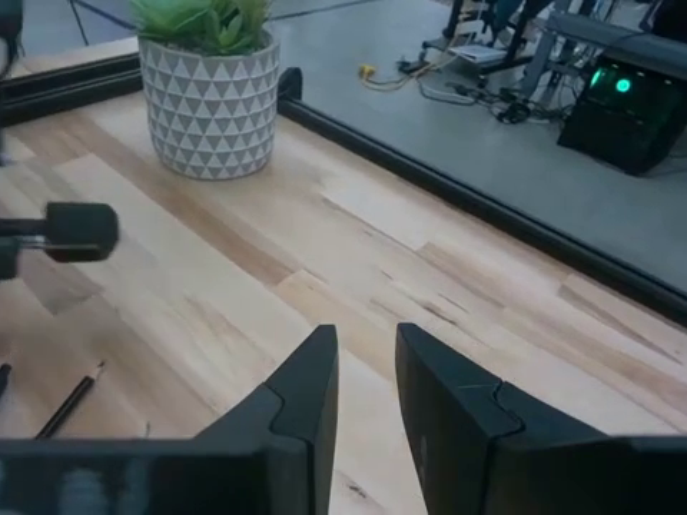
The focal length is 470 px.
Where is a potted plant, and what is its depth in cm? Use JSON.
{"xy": [208, 47], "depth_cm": 41.1}
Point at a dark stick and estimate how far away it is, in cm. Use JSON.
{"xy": [65, 412], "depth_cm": 27.8}
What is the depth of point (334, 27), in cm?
386.3
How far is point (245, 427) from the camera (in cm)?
6.1
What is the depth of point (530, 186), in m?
2.249
